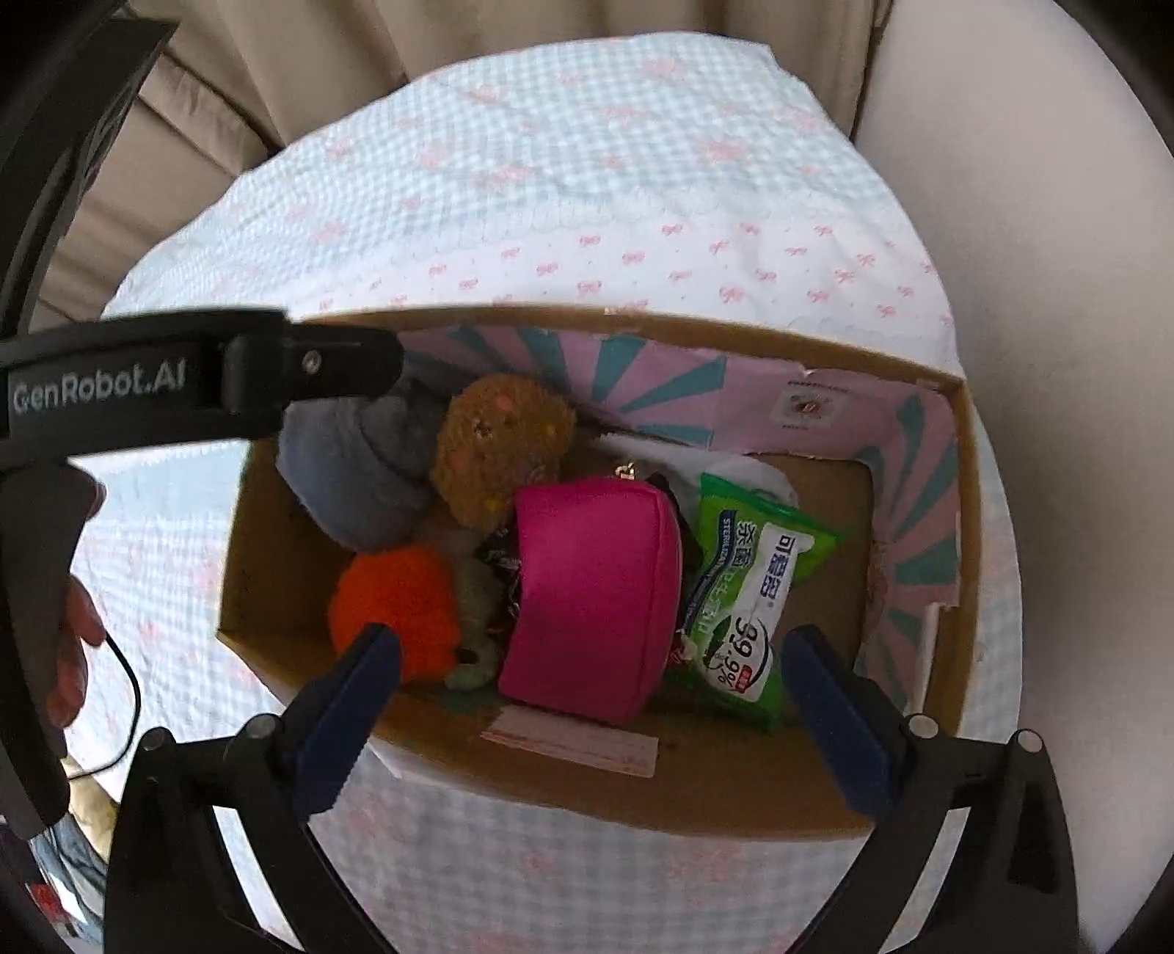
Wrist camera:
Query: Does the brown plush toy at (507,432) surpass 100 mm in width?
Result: nope
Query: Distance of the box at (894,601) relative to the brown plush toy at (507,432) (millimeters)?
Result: 180 mm
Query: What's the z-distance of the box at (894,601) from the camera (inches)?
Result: 6.2 in
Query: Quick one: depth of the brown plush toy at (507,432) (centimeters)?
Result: 18.5 cm
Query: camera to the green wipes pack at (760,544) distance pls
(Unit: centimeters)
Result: 17.2 cm
